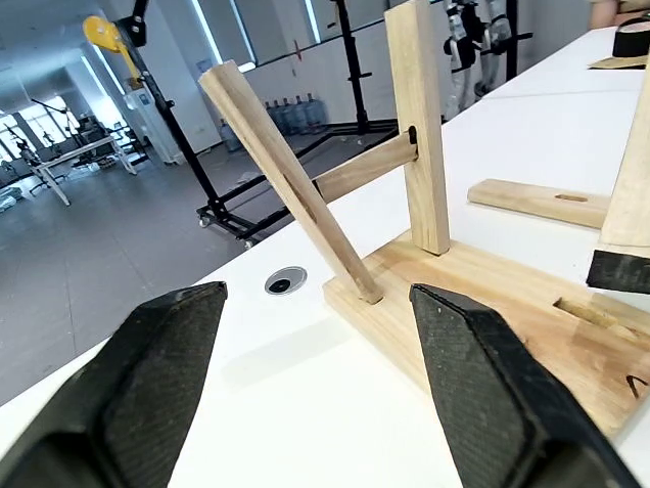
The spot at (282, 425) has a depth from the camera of 24.7 cm.
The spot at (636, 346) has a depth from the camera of 19.2 cm.
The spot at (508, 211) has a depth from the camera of 38.8 cm.
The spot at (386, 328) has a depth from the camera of 26.2 cm.
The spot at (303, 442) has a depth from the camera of 23.0 cm.
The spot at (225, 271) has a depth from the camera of 48.0 cm.
